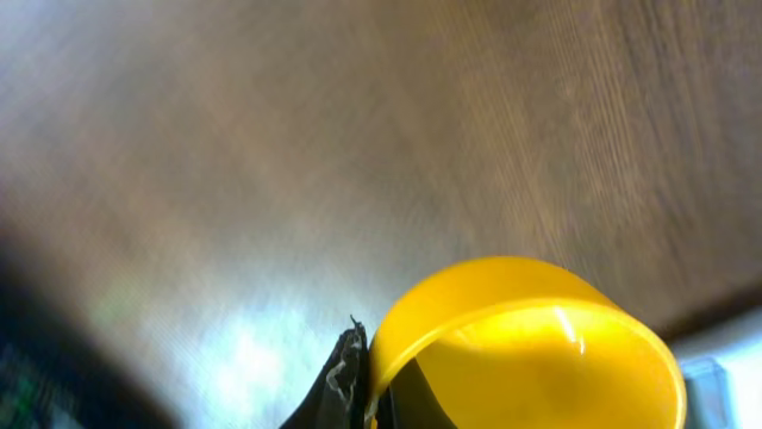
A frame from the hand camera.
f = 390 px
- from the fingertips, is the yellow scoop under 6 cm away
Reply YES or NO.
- YES.
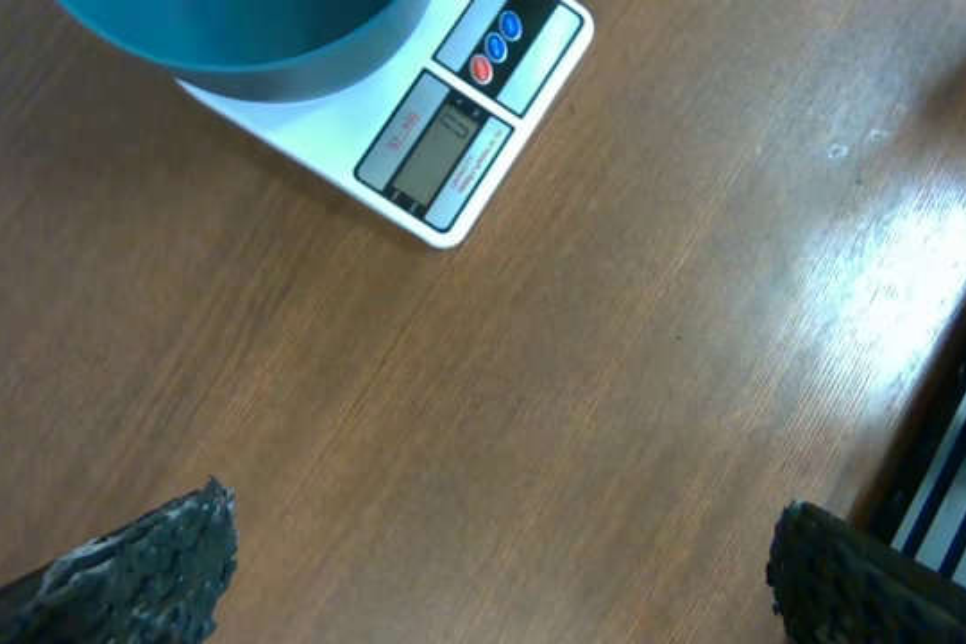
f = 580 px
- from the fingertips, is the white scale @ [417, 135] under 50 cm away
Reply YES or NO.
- YES.
